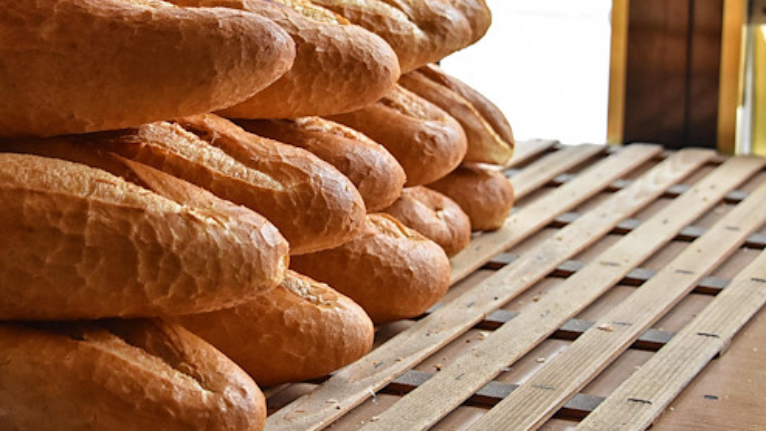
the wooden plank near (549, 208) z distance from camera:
2.1 m
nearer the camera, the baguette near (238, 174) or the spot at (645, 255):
the baguette near (238, 174)
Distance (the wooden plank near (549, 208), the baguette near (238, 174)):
0.7 m
